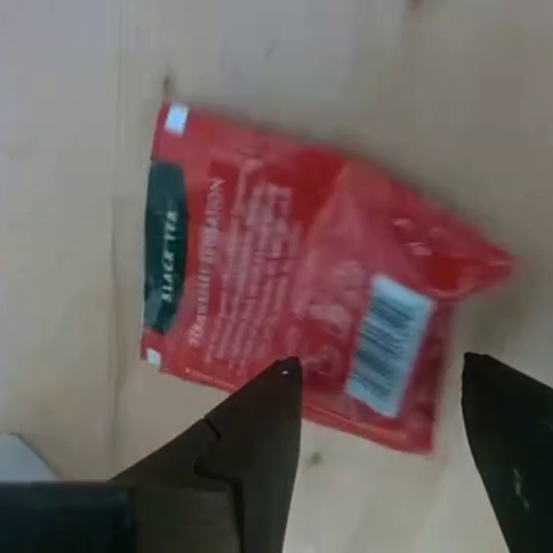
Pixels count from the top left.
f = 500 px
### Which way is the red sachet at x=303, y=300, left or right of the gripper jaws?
left

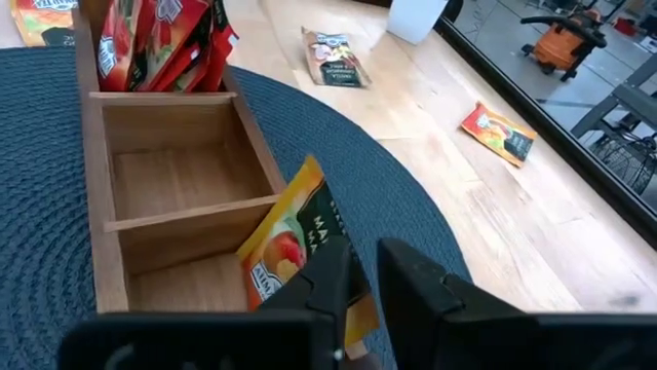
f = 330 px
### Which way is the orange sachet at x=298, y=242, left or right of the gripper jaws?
left

